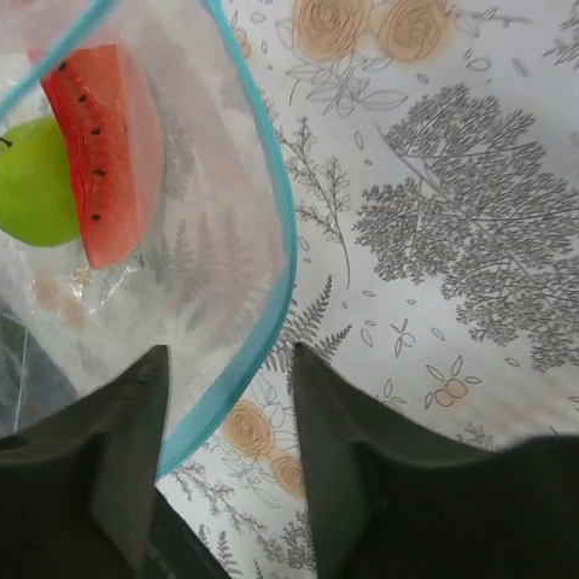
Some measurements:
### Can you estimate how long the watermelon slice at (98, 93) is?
Maybe 11.1cm.

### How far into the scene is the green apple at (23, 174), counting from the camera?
26.5cm from the camera.

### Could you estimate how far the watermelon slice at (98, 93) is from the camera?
About 26.4cm.

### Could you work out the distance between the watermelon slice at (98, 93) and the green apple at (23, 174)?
Around 6.2cm, point to point.

